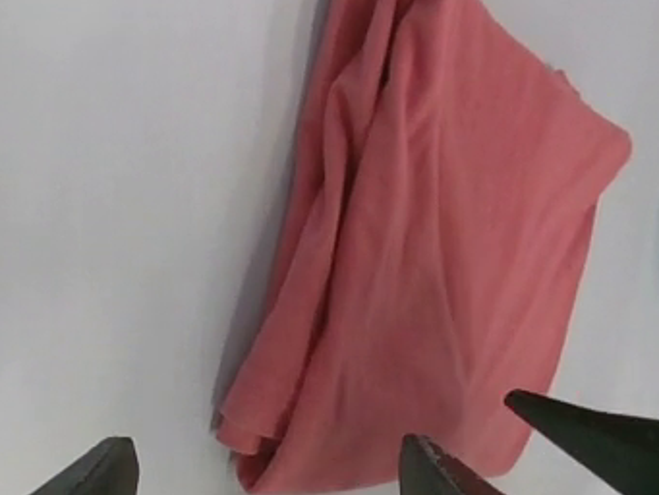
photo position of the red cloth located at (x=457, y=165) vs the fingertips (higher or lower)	Higher
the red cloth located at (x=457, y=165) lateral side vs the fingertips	Right
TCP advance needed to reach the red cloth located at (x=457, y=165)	18 cm
